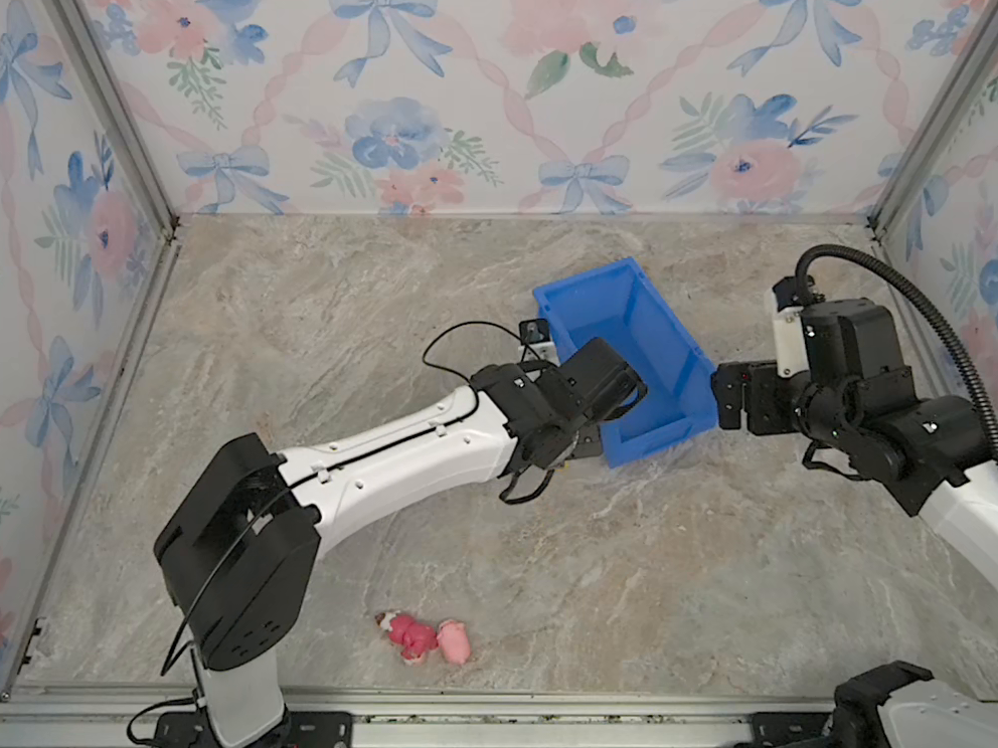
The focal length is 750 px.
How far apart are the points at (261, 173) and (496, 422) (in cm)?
77.6
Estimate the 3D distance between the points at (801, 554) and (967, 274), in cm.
48.5
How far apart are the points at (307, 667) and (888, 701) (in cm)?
56.4
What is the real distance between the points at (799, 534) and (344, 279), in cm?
71.3
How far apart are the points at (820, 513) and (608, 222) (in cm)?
53.5
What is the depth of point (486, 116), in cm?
111.5
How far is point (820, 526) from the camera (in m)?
0.908
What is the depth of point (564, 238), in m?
1.209
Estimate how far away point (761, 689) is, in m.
0.798
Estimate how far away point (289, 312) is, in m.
1.112
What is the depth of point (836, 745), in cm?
72.9
